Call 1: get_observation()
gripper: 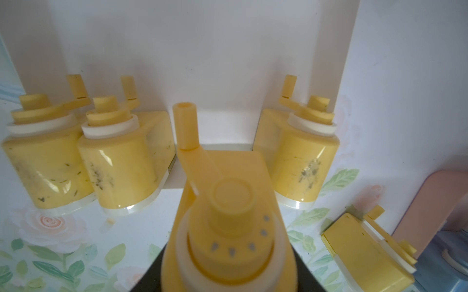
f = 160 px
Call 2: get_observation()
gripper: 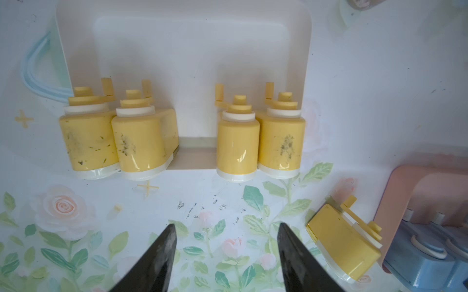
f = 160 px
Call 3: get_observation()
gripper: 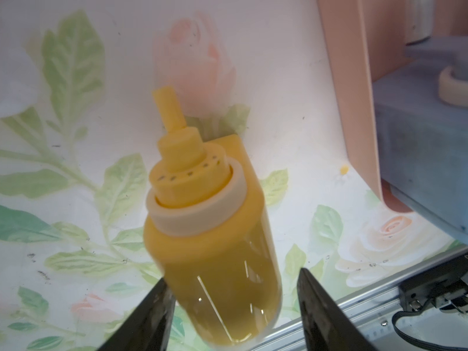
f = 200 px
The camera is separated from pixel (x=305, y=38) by 110 millimetres.
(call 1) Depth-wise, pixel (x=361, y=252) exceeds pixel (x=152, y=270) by 147 millimetres.
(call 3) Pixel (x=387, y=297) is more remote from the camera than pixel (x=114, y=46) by 153 millimetres.
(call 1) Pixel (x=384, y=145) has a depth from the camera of 220 millimetres.
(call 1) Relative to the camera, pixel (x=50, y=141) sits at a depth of 111 millimetres.
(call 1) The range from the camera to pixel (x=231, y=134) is 201 millimetres.
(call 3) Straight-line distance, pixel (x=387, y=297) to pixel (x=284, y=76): 301 millimetres.
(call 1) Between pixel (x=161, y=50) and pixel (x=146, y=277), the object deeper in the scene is pixel (x=161, y=50).
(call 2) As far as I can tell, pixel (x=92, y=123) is 157 millimetres from the camera.
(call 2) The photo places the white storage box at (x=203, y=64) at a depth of 222 millimetres.
